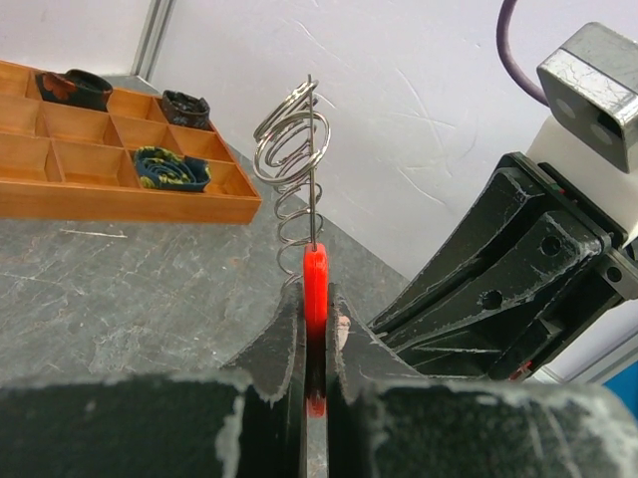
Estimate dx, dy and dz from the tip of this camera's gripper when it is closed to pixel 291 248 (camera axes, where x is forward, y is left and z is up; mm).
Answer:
(512, 42, 4)

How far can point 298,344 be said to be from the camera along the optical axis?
93mm

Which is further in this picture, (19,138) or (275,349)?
(19,138)

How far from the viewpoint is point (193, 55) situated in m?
0.828

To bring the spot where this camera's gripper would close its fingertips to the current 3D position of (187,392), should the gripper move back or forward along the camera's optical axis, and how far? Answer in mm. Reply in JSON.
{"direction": "back", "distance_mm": 116}

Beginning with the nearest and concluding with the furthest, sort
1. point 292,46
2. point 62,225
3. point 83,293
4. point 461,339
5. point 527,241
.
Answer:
point 527,241, point 461,339, point 83,293, point 62,225, point 292,46

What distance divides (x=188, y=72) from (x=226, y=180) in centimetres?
31.1

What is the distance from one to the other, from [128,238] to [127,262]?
0.040 meters

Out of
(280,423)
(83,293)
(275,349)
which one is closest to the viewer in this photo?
(280,423)

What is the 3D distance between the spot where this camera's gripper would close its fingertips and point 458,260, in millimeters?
78

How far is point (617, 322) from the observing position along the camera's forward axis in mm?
702

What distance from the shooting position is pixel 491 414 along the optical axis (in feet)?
0.103

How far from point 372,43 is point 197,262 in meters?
0.449

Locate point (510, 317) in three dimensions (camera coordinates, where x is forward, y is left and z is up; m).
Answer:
(0.196, -0.088, -0.036)

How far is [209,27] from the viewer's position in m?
0.798

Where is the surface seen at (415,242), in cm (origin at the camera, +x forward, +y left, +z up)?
(77.4, -17.3, -0.7)

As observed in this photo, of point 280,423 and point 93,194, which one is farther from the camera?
point 93,194

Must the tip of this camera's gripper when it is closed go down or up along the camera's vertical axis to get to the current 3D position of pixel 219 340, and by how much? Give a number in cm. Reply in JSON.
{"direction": "down", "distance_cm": 9.1}

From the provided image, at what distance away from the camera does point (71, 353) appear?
0.377 m

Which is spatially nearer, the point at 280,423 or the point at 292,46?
the point at 280,423

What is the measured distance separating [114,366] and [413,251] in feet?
1.776

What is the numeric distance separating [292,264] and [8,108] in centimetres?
41.0

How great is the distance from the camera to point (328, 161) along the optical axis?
2.598 feet

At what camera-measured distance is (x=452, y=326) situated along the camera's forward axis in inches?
7.38

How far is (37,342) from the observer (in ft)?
1.212

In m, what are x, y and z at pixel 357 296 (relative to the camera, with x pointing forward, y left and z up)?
(0.648, -0.058, -0.086)

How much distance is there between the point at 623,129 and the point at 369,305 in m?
0.538
